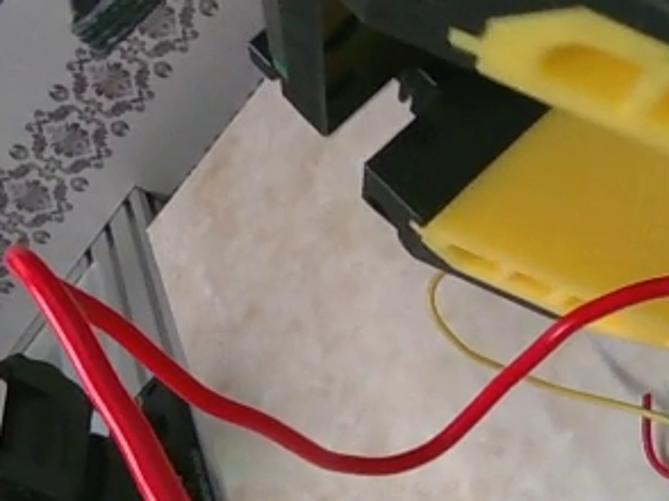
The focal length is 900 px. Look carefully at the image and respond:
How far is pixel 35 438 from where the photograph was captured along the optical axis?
0.430 metres

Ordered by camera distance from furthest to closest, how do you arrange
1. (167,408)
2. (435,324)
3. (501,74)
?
(167,408) > (435,324) > (501,74)

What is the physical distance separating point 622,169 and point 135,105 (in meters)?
0.595

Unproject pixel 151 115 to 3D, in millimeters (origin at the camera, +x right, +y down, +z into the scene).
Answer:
(-147, -107, 720)

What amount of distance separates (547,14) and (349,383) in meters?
0.386

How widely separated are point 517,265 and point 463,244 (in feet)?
0.033

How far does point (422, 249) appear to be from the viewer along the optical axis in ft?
0.559

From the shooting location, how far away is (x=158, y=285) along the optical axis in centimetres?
65.3

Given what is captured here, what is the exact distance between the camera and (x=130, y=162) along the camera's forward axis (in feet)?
2.420

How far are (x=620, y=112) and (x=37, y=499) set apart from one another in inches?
15.65

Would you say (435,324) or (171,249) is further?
(171,249)

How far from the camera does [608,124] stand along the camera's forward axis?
9.8cm

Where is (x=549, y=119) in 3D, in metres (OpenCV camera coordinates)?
(0.038, -0.023, 0.167)

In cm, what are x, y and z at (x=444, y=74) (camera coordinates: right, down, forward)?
(2.0, -3.2, 17.0)

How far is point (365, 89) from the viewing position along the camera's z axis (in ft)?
0.485

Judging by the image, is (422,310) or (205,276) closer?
(422,310)

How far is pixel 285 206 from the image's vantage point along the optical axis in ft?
1.889

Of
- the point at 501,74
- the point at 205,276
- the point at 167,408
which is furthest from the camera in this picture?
the point at 205,276

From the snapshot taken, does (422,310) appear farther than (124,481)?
No

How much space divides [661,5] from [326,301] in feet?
1.406

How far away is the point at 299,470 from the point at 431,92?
1.065 ft

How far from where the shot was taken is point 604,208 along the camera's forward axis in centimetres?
16.2

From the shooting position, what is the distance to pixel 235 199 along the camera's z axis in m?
0.626
